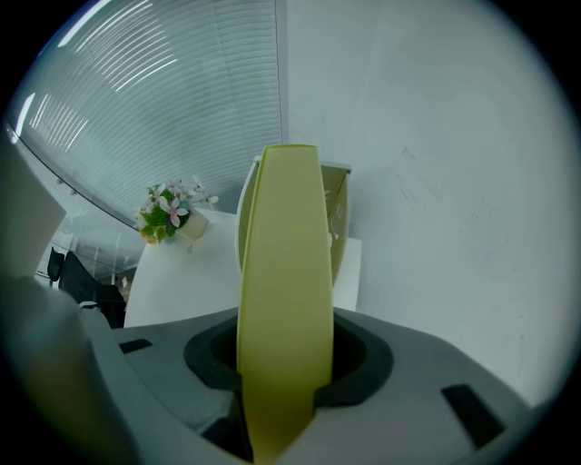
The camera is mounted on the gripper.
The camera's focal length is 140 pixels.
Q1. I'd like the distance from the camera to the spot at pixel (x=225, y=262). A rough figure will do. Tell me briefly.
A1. 387 millimetres, roughly.

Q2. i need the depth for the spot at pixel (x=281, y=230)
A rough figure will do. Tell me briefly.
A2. It's about 88 millimetres away.

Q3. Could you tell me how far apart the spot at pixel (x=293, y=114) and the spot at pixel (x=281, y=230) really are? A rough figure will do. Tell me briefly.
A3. Somewhere around 562 millimetres.

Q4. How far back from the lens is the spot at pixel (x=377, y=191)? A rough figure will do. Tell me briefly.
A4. Roughly 442 millimetres from the viewpoint.

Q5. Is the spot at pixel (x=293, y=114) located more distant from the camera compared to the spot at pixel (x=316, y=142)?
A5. No

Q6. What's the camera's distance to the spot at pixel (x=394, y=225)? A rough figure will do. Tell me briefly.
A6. I'd estimate 404 millimetres.

